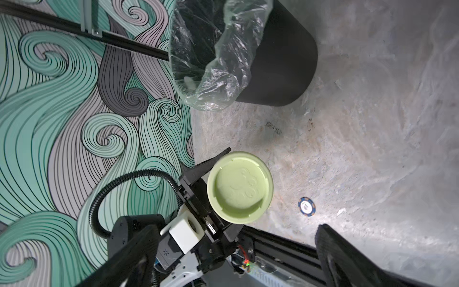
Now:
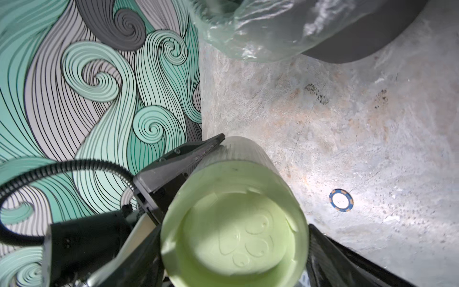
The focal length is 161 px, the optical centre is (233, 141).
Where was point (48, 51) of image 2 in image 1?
[73, 123]
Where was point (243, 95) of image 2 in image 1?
[225, 137]
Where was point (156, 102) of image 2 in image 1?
[155, 154]
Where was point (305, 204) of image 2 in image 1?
[284, 219]
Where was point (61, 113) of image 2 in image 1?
[75, 171]
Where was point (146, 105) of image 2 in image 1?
[147, 157]
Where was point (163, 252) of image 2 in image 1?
moved
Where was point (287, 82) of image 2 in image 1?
[254, 123]
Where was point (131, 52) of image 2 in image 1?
[136, 117]
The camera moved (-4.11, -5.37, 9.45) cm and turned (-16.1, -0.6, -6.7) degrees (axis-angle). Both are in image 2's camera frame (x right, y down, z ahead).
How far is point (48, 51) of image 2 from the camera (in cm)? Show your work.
Match in image 1: (73, 123)
Lens distortion: small, but non-square pixels can throw off triangulation
Depth by eye ≈ 44.6 cm
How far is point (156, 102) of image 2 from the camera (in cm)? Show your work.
Match in image 1: (155, 154)
Lens distortion: small
With the camera's turn undone = (155, 154) rotated by (16.1, 0.6, 6.7) degrees = (157, 99)
Parallax in y = 99 - 102 = -3 px, too small to triangulate
Depth by eye ≈ 63.7 cm
